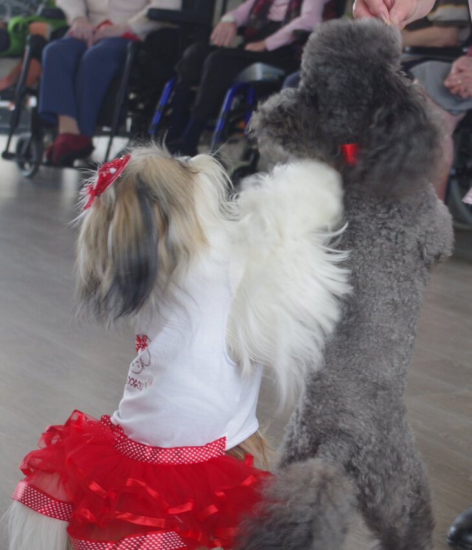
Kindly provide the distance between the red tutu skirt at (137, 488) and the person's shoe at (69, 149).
roughly 316 centimeters
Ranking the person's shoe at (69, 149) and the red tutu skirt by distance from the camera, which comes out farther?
I think the person's shoe.
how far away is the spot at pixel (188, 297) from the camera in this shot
129 centimeters.
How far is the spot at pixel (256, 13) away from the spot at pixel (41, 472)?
Estimated: 285 centimeters.
